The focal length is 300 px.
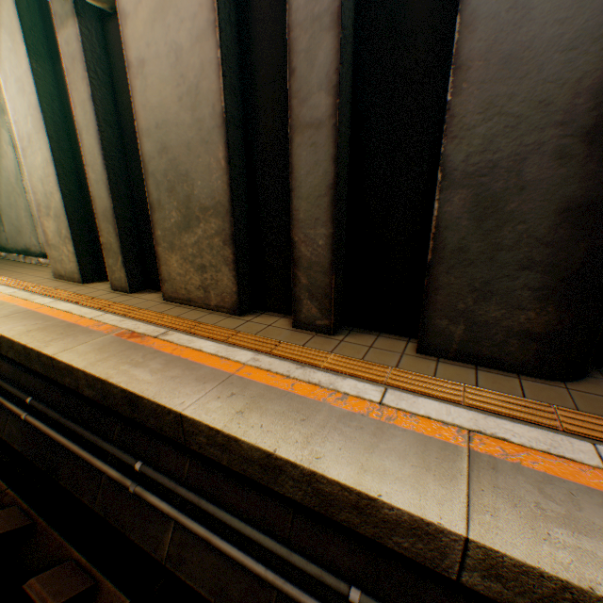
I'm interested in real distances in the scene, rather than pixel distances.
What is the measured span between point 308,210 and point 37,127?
18.4ft

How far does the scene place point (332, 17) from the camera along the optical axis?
108 inches

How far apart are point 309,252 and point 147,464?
263 cm

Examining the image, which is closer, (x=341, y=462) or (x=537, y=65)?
(x=341, y=462)

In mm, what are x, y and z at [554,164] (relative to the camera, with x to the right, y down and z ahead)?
(1942, -1052, 2314)

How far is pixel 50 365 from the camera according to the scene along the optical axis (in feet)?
11.1

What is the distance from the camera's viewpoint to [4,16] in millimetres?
4941

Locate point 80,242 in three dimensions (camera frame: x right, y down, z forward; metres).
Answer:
(-4.38, -1.17, 5.98)

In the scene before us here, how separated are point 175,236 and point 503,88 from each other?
4.12 metres

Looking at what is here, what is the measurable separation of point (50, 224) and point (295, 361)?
6.24 meters

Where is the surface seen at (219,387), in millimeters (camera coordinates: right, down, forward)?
(-736, 770, 2691)

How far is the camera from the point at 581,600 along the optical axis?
1306 millimetres

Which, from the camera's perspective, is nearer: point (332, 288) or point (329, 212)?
point (329, 212)

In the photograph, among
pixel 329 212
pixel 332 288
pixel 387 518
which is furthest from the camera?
pixel 332 288

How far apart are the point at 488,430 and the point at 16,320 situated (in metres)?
5.82

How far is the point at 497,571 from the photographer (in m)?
1.46

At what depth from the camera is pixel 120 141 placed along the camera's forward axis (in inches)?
194

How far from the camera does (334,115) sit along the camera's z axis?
9.71 ft

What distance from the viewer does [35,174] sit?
5844 millimetres

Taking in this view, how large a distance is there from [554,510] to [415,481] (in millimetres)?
702

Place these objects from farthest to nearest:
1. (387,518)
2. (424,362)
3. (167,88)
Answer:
(167,88) → (424,362) → (387,518)

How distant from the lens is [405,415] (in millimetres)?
2328

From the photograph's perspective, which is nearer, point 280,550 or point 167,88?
point 280,550
